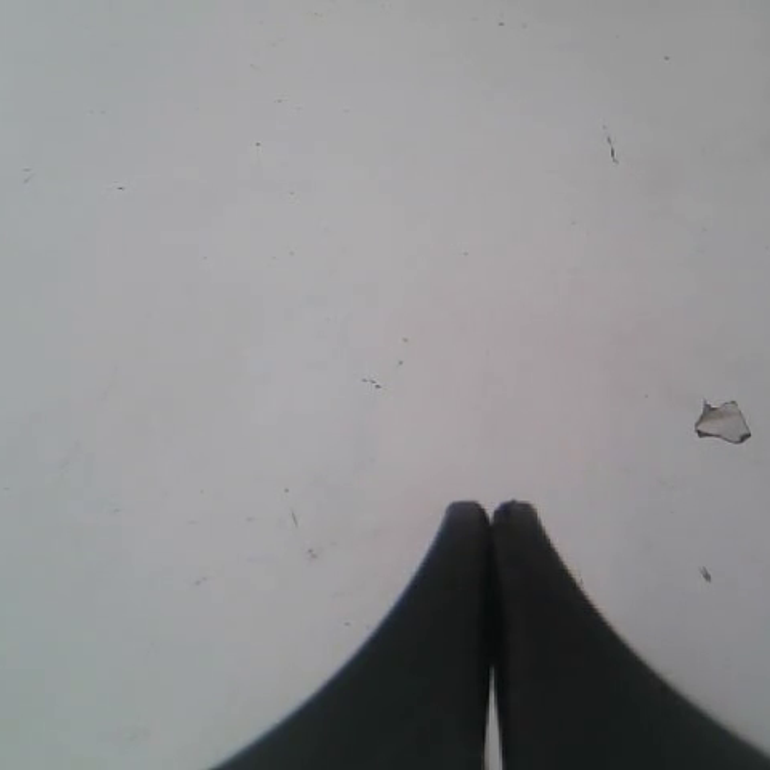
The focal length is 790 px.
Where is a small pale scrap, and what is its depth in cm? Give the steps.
Position in the image: (722, 421)
Opposite edges: (697, 422), (746, 422)
Size in the image = 746 - 697 = 49 px
Real size ~ 1.9 cm
Distance = focal length * real size / size in the image = 790 * 1.9 / 49 = 30.6 cm
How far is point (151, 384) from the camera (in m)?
0.33
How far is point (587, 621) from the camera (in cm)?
8.4
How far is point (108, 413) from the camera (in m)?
0.31
